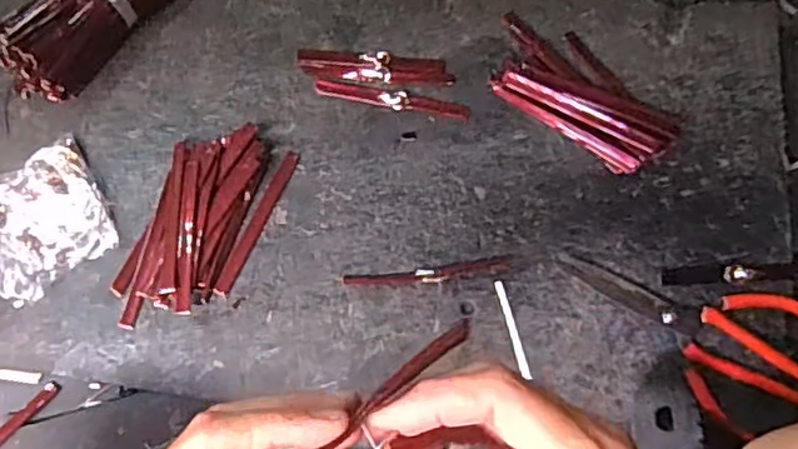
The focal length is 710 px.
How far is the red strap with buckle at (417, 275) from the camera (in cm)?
60.8
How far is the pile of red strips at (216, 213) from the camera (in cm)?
63.5
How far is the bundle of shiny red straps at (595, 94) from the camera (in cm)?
65.0
